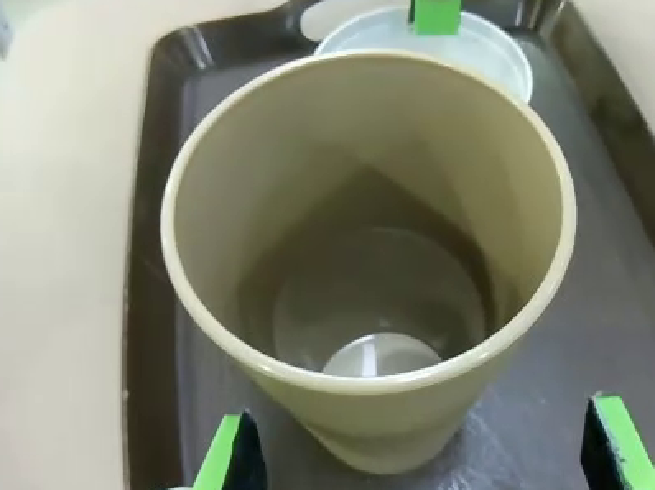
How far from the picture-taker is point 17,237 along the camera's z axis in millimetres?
333

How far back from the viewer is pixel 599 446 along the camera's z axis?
0.113 m

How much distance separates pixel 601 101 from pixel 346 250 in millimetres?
225

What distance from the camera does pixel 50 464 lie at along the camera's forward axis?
257 millimetres

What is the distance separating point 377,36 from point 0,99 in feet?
0.970

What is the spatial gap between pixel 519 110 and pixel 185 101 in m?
0.288

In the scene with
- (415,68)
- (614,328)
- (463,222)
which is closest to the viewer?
(415,68)

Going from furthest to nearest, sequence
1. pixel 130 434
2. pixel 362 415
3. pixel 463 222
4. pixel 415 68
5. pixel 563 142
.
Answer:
pixel 563 142
pixel 130 434
pixel 463 222
pixel 415 68
pixel 362 415

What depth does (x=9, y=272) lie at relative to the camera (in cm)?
32.0

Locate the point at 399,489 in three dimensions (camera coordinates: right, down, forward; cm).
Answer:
(2.8, 10.3, 23.6)

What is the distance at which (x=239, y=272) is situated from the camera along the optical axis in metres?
0.155

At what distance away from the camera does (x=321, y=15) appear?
0.389m

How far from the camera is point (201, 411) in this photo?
0.263 m

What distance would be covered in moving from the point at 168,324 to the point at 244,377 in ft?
0.156

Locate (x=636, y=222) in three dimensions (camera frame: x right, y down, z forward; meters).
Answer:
(0.166, -0.011, 0.293)

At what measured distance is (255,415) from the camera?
260 mm

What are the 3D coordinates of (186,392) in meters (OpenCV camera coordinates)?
(-0.066, 0.068, 0.269)

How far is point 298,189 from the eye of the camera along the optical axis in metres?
0.165

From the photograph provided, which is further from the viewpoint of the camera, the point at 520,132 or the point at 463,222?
the point at 463,222

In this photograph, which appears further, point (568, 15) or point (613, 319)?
point (568, 15)

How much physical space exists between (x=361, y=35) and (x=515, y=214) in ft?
0.681

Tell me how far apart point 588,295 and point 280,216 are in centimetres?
18.2

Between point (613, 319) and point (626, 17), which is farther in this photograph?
point (626, 17)
